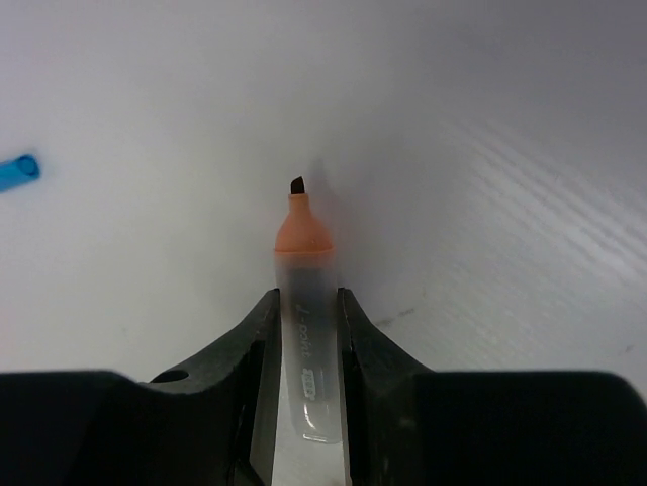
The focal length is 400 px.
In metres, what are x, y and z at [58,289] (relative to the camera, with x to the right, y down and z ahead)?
(-0.134, 0.022, 0.198)

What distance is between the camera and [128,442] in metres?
0.030

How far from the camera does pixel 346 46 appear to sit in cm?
14.5

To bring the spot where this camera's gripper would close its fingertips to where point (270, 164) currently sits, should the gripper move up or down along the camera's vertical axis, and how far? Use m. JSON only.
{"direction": "up", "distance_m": 0.051}

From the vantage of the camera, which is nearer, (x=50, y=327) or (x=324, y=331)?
(x=324, y=331)

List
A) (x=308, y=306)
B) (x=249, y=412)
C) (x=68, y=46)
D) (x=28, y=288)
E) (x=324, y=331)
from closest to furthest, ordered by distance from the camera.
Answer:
(x=249, y=412)
(x=324, y=331)
(x=308, y=306)
(x=68, y=46)
(x=28, y=288)

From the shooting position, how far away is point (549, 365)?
14.2 cm

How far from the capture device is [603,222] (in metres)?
0.131

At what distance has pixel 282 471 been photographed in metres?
0.068

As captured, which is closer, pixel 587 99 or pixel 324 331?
pixel 324 331

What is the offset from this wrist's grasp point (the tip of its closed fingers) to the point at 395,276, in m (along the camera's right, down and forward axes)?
(0.032, -0.008, 0.003)

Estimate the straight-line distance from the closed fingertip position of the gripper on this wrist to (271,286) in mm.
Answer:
25

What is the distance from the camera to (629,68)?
12.3 centimetres

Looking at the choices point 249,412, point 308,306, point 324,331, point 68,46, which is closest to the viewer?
point 249,412

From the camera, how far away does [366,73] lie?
14.4cm

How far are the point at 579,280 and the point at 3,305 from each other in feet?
0.884

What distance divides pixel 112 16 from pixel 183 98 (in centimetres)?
4.8

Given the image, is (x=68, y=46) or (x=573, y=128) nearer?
(x=573, y=128)

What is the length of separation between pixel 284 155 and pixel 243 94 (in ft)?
0.097

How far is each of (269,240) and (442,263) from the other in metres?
0.068

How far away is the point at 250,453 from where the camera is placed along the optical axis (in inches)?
2.16

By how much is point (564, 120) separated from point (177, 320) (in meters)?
0.172

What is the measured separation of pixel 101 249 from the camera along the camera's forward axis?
187 mm

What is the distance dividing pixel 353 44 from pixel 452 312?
105 millimetres

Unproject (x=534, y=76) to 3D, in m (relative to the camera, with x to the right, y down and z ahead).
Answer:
(0.069, -0.056, 0.130)

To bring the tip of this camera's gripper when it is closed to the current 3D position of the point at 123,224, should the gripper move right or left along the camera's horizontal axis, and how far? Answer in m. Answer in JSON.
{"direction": "left", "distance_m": 0.087}

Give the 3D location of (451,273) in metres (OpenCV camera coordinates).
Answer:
(0.046, 0.010, 0.146)
